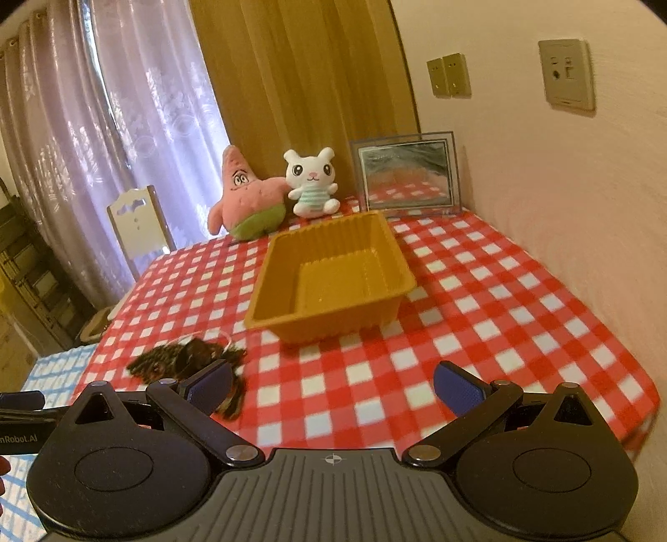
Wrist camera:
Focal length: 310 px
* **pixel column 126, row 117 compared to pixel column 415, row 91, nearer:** pixel column 415, row 91
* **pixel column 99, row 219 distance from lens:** 1497 millimeters
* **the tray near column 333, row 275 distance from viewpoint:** 524 millimeters
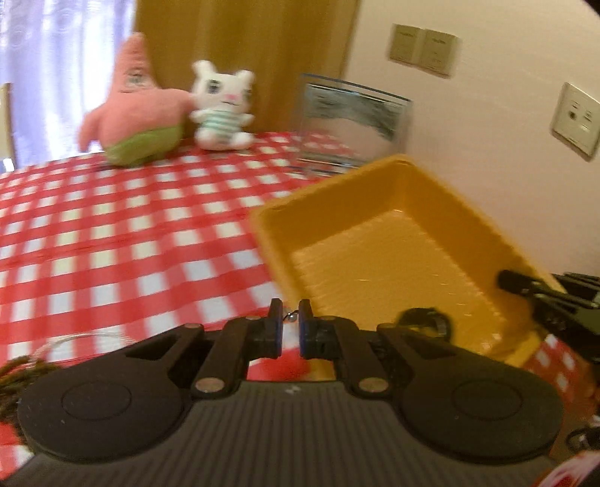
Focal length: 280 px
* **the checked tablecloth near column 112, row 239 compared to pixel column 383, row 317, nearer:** pixel column 383, row 317
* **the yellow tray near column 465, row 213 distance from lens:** 240 millimeters
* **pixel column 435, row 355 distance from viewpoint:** 72 millimeters
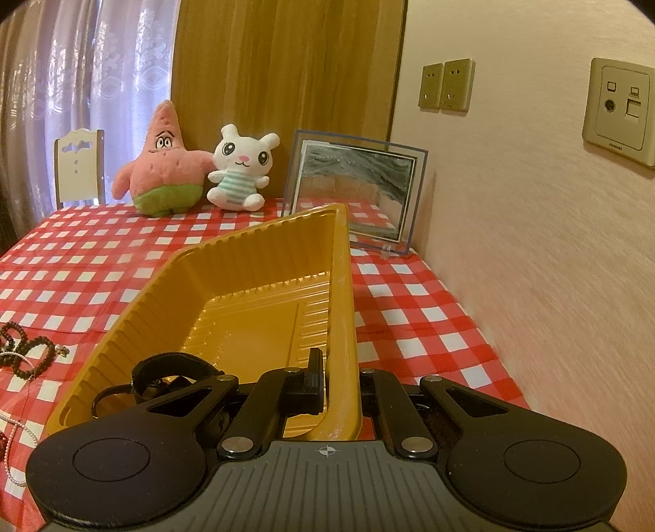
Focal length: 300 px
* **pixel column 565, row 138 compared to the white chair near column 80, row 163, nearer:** pixel column 565, row 138
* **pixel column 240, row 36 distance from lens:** 464 millimeters
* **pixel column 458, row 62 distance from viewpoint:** 330 millimeters
